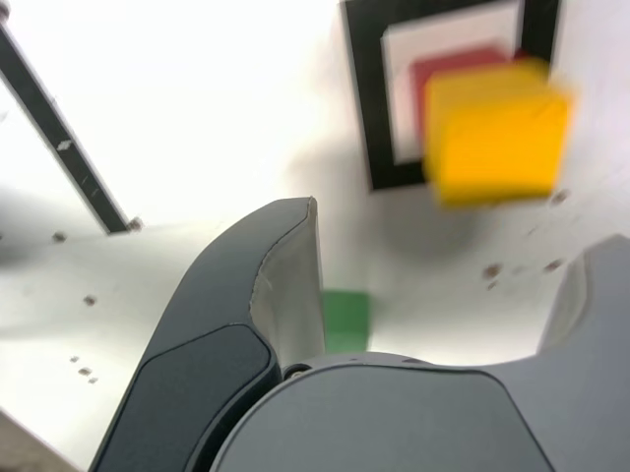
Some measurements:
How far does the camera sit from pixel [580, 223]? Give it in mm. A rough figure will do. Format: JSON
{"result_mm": 238}
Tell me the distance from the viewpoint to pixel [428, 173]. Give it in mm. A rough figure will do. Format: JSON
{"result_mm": 227}
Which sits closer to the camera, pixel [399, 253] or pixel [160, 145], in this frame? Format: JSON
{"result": "pixel [160, 145]"}
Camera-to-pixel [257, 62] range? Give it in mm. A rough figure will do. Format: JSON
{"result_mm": 197}
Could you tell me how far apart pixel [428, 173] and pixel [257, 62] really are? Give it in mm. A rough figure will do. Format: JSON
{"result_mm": 114}
